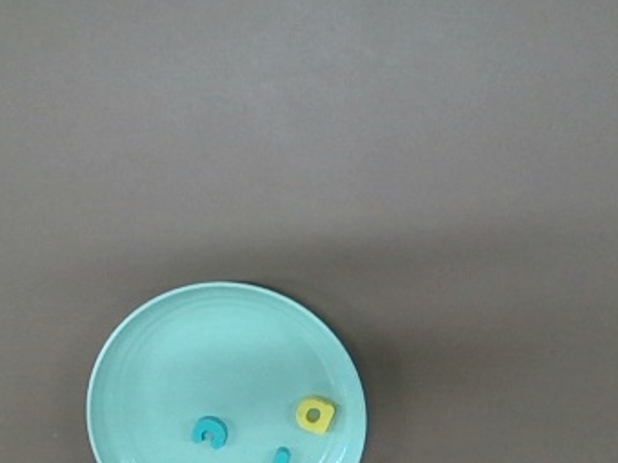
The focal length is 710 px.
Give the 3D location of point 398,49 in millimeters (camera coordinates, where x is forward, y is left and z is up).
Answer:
(479, -59, 121)

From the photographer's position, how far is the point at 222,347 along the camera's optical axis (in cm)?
50.2

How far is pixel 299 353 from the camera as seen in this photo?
1.642ft

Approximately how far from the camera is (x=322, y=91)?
0.48 metres

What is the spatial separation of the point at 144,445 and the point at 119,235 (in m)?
0.16

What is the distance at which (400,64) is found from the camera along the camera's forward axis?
48.1 centimetres

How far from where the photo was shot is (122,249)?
0.50 meters

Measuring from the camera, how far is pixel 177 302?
19.14 inches

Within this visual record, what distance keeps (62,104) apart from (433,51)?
0.839 feet

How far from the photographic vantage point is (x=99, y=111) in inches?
19.08

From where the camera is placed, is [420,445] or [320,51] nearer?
[320,51]

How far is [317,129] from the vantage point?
0.49m

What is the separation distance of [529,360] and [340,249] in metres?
0.16

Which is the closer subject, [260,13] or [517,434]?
[260,13]

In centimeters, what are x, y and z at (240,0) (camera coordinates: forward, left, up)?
(47.5, 4.6, 15.4)

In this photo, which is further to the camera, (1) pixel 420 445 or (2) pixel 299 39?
(1) pixel 420 445

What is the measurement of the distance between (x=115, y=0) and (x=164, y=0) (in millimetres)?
34

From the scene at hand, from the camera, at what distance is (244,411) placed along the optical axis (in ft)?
1.67

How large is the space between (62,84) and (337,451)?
32.3 cm

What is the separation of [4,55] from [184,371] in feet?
0.84

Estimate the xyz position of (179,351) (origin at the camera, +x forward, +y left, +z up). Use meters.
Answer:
(0.502, 0.095, -0.087)
